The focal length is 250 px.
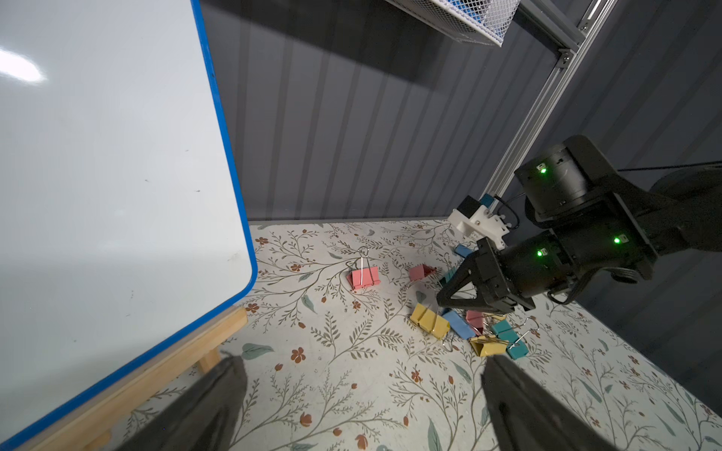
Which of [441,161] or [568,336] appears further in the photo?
[441,161]

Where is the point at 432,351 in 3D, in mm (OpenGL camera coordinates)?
(95, -159, -339)

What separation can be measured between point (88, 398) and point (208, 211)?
0.118 meters

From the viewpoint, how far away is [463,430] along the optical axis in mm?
271

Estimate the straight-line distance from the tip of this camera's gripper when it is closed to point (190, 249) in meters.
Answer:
0.153

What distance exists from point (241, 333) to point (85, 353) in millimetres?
153

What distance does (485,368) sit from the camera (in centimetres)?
9.5

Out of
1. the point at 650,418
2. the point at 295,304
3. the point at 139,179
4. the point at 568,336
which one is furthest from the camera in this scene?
the point at 568,336

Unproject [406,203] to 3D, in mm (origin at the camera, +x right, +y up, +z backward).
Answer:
(117, 52, -654)

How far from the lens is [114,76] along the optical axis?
13.8 cm

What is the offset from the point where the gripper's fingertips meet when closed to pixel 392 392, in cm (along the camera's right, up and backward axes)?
(3.5, -12.4, -18.6)

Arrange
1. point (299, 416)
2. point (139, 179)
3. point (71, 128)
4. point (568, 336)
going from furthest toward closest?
1. point (568, 336)
2. point (299, 416)
3. point (139, 179)
4. point (71, 128)

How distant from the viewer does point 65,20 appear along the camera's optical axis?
0.401 feet

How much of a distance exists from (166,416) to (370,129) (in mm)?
479

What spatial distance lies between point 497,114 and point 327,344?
2.059 feet

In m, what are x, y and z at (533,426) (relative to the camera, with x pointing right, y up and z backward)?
(0.047, -0.052, -0.069)

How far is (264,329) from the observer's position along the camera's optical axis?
0.296 metres

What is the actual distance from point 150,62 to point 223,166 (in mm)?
69

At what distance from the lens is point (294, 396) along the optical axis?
251 millimetres

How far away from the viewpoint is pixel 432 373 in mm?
315

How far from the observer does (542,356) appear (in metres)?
0.392

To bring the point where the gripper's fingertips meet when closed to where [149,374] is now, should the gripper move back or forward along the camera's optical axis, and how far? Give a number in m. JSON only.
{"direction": "forward", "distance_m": 0.058}

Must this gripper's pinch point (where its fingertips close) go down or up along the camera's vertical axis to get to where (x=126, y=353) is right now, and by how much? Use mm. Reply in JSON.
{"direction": "down", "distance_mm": 24}

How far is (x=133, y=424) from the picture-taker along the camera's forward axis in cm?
20.1

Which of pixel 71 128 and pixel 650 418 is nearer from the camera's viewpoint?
pixel 71 128

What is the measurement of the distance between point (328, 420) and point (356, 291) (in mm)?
165

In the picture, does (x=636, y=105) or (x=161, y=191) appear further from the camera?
(x=636, y=105)
